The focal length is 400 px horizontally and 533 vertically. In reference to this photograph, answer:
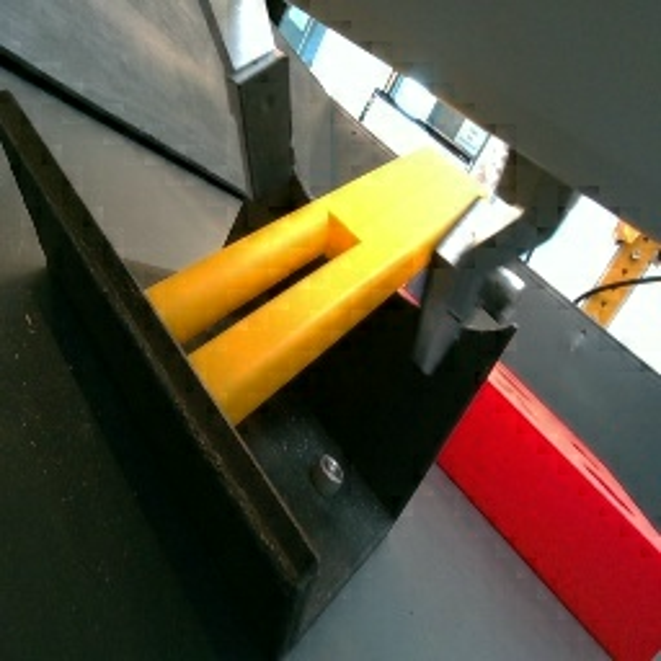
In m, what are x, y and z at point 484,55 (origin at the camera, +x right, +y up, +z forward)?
(0.026, 0.033, 0.064)

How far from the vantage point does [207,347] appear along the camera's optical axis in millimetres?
108

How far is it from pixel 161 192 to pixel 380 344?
19.1cm

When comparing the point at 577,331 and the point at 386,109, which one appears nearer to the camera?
the point at 577,331

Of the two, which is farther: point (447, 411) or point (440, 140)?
point (440, 140)

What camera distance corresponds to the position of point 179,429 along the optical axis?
0.227ft

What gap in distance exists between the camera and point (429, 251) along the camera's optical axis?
0.510 ft

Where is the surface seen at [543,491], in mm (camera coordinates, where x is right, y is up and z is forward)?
(125, -69, 227)

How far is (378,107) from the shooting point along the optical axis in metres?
2.47

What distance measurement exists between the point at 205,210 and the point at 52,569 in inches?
10.38

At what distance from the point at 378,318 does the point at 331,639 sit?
0.08 metres

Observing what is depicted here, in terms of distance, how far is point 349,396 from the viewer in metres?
0.16

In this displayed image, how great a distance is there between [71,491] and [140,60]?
0.32 meters

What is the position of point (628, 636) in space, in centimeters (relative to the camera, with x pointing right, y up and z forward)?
(16.2, -12.1, 21.2)

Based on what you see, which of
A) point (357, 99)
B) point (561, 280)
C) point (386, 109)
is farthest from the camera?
point (357, 99)

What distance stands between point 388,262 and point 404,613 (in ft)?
0.29

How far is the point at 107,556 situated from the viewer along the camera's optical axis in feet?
0.27

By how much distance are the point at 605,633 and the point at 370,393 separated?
0.18 meters

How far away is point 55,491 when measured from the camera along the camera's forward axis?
84 millimetres

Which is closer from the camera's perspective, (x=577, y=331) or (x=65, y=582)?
(x=65, y=582)

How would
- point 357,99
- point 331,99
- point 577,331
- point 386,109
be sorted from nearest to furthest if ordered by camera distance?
1. point 577,331
2. point 331,99
3. point 386,109
4. point 357,99

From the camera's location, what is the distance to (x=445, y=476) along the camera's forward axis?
24.4 centimetres

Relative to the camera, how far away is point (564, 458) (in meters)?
0.22
